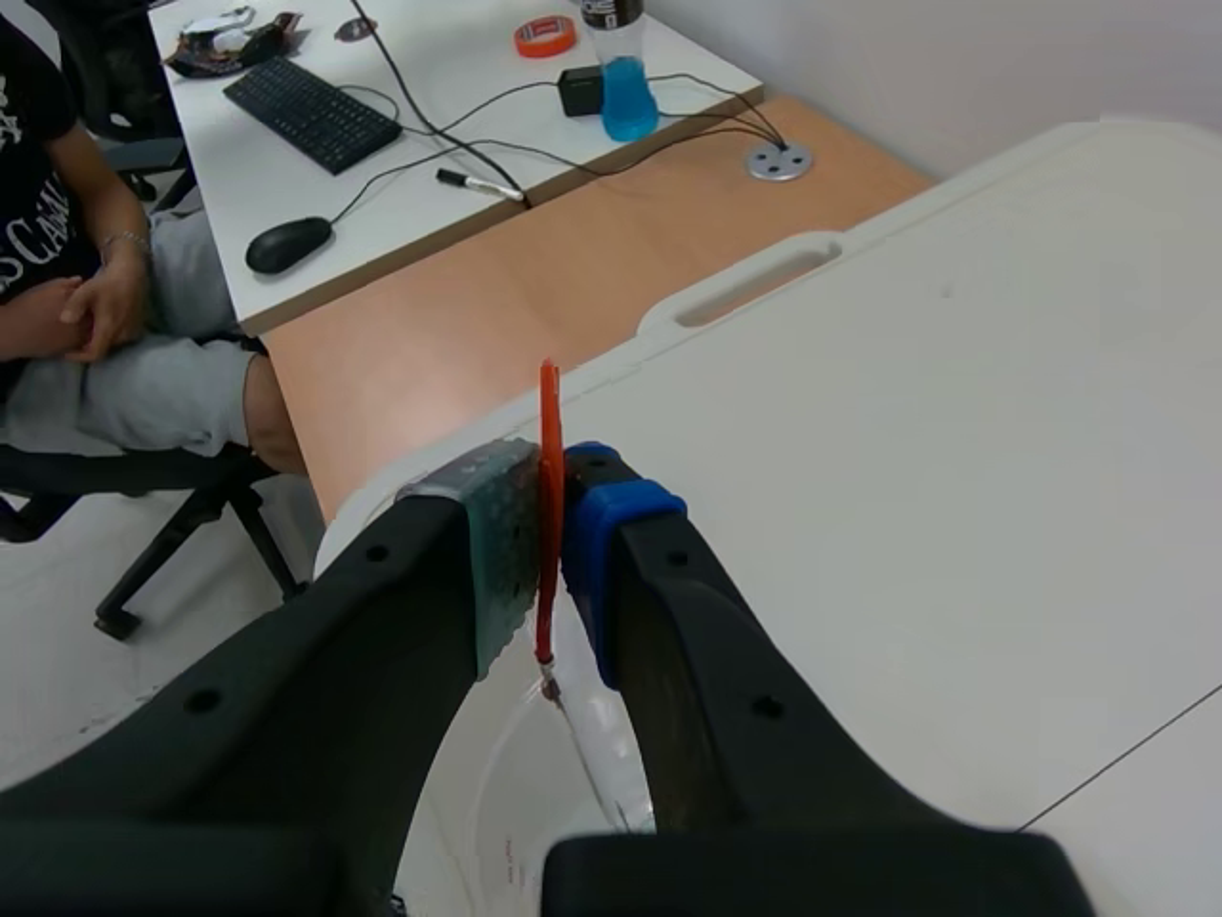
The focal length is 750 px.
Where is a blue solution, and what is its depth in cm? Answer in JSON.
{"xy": [631, 106], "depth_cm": 89.4}
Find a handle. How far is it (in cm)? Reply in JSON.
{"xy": [791, 258], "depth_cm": 42.7}
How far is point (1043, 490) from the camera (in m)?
0.304
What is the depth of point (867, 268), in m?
0.398
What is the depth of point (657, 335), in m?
0.392
